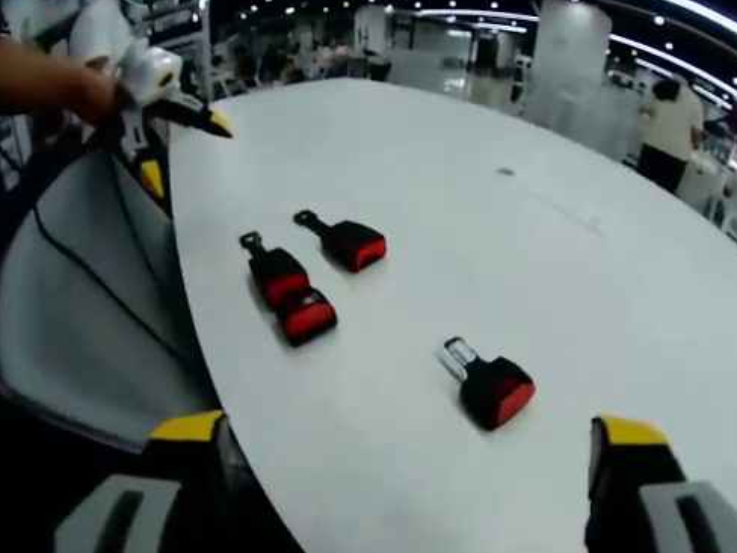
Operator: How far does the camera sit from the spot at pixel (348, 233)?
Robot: It's about 14.6 inches away.
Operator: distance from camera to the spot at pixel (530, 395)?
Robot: 8.8 inches or so.
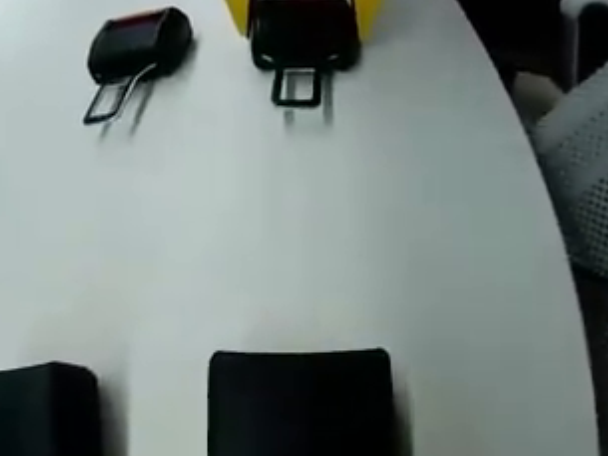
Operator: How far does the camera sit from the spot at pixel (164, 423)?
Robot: It's about 5.0 inches away.
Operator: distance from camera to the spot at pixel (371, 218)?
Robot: 6.4 inches or so.
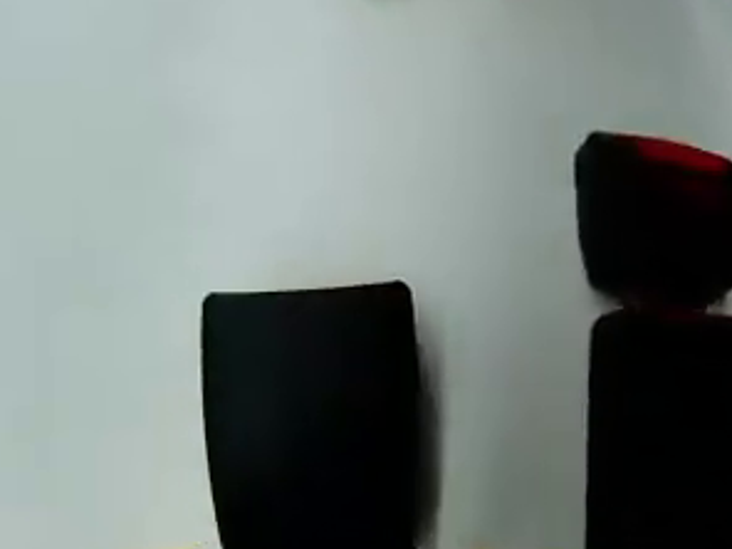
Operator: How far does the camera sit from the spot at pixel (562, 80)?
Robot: It's about 7.0 inches away.
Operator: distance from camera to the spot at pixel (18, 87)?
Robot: 7.4 inches or so.
